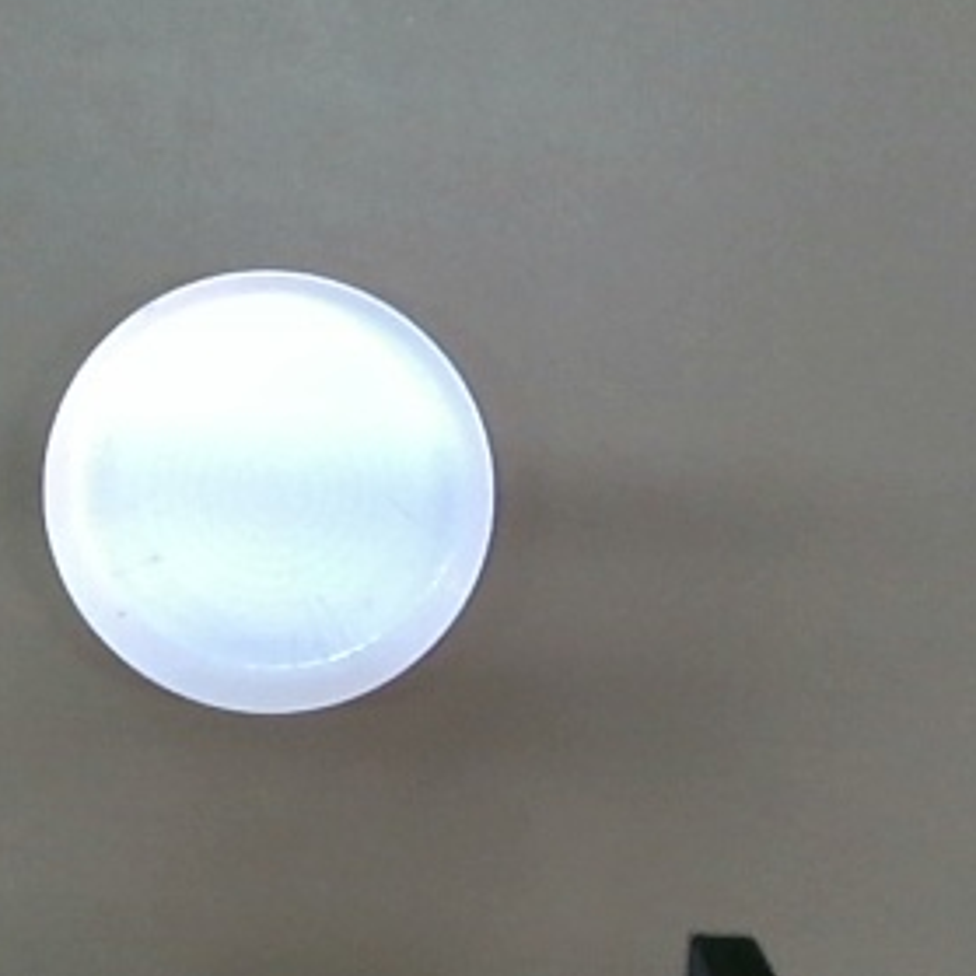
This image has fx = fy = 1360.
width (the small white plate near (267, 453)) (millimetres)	182
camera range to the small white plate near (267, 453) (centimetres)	55.9
